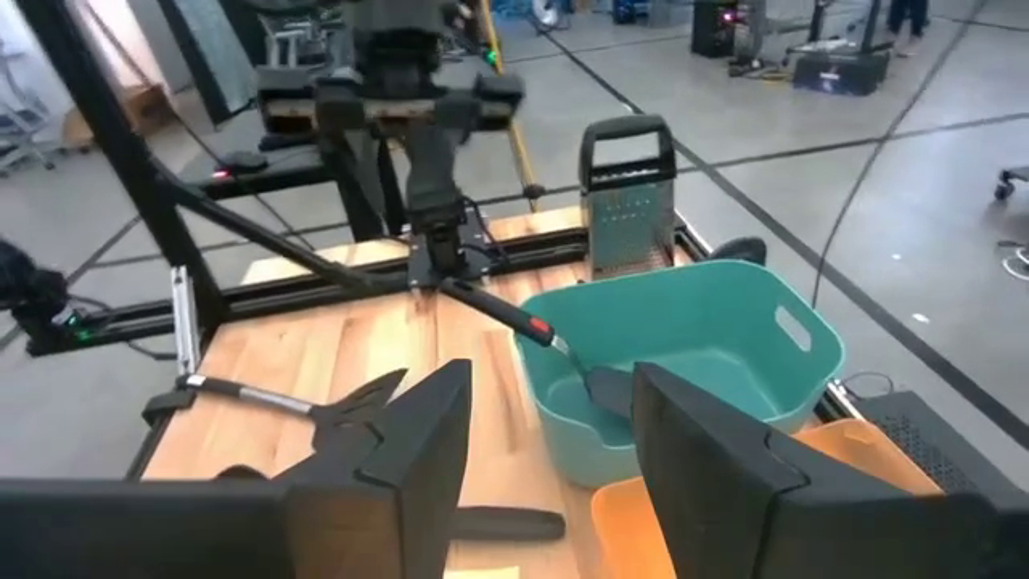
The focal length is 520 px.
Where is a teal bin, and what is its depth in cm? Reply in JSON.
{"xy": [709, 319], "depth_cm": 59.1}
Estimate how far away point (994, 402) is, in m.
1.513
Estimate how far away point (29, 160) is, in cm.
481.9
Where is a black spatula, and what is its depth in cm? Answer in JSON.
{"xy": [608, 383], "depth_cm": 52.3}
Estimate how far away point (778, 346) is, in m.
0.531
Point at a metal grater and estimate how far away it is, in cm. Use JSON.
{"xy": [627, 187], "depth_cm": 62.8}
